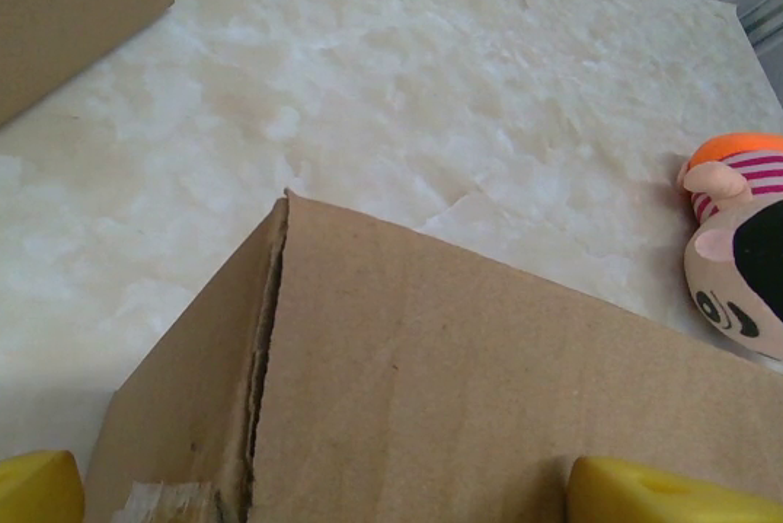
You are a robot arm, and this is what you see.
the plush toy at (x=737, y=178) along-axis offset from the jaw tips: 12.0 inches
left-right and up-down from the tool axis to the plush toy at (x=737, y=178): 11.0 inches right, 1.5 inches down
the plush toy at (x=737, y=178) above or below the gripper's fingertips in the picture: above
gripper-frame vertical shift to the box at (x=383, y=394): 0.6 inches up
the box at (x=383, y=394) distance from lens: 3.5 inches
